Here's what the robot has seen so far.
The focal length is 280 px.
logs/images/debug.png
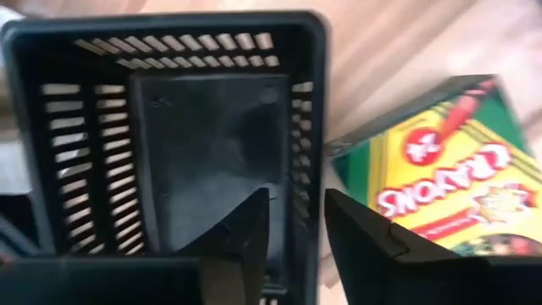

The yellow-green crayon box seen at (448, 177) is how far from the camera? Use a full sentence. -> The distance between the lens and the yellow-green crayon box seen at (448, 177) is 0.113 meters.
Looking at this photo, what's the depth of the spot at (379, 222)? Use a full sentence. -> The spot at (379, 222) appears at a camera distance of 0.074 meters.
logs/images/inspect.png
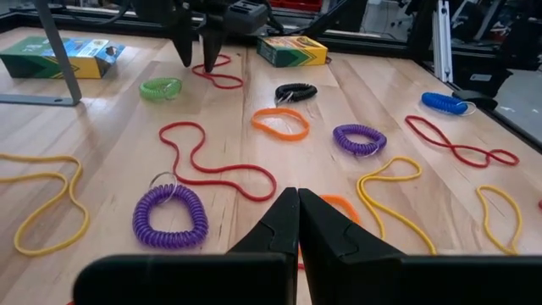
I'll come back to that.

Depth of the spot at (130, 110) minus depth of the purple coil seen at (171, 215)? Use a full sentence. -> The spot at (130, 110) sits deeper in the scene than the purple coil seen at (171, 215), by 0.103 meters.
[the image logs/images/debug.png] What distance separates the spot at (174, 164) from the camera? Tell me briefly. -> The depth of the spot at (174, 164) is 0.154 meters.
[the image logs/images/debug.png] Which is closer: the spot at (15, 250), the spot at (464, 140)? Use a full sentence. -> Comparing the spot at (15, 250) and the spot at (464, 140), the smaller distance from the camera belongs to the spot at (464, 140).
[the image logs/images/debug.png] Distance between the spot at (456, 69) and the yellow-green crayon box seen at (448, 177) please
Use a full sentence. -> Between the spot at (456, 69) and the yellow-green crayon box seen at (448, 177), the distance is 0.055 meters.
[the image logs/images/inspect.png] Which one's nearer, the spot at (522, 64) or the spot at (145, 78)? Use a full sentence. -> Looking at the spot at (522, 64) and the spot at (145, 78), what sits nearer the lens is the spot at (145, 78).
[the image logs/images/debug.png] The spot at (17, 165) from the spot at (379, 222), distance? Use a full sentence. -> The direct distance between the spot at (17, 165) and the spot at (379, 222) works out to 0.184 meters.
